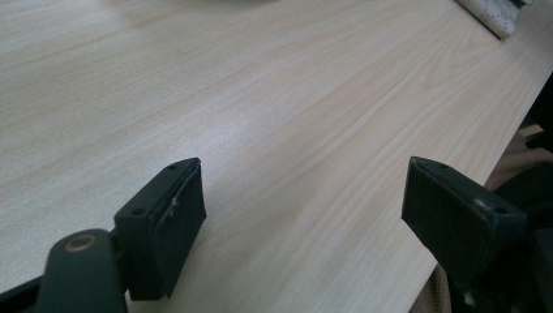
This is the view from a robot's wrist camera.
Which one is more distant from the lens: the point at (506, 106) or the point at (162, 241)? Answer in a sentence. It's the point at (506, 106).
What is the true 3D distance from the point at (159, 245) to the point at (532, 215)? Tell me briefly. roughly 0.314 m
Range to the point at (532, 215)? Tell me briefly. 0.249 m.
Let me know the depth of the point at (334, 270). Tell me briefly. Roughly 0.131 m from the viewpoint.
The point at (159, 245) or the point at (406, 38): which one is nearer the camera? Answer in a sentence. The point at (159, 245) is in front.
Depth of the point at (528, 25) from the viewer? Answer in a sentence. I'd say 0.299 m.
So how far is the point at (162, 241) from the point at (334, 270)? Tell me briefly. approx 0.089 m
